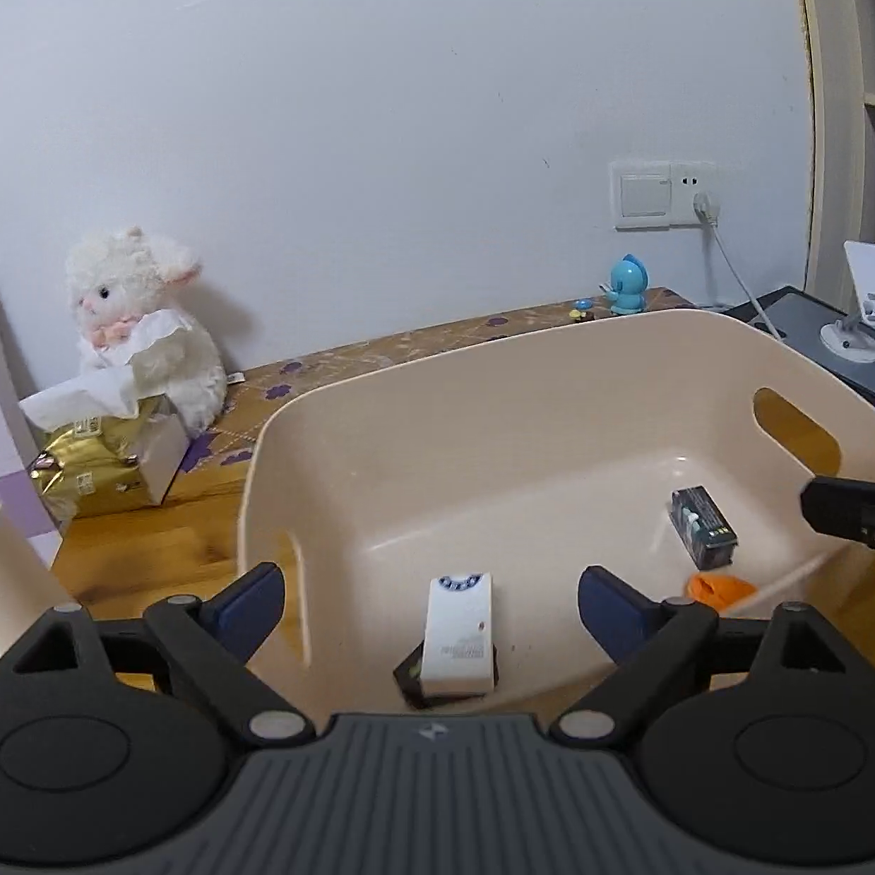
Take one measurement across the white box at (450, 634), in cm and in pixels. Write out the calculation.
True size ≈ 3.0 cm
Edges: (424, 635), (492, 634)
Apparent size = √((492 − 424)² + (635 − 634)²) = 68 px
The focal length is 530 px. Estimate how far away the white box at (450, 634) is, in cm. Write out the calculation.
Distance from the camera = focal length × true size ÷ apparent size = 530 × 3.0 ÷ 68 = 23.4 cm
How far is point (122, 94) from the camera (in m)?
0.396
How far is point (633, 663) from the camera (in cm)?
7.4
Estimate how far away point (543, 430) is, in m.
0.333
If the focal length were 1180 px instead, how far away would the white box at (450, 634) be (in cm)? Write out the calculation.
Distance from the camera = focal length × true size ÷ apparent size = 1180 × 3.0 ÷ 68 = 52.1 cm
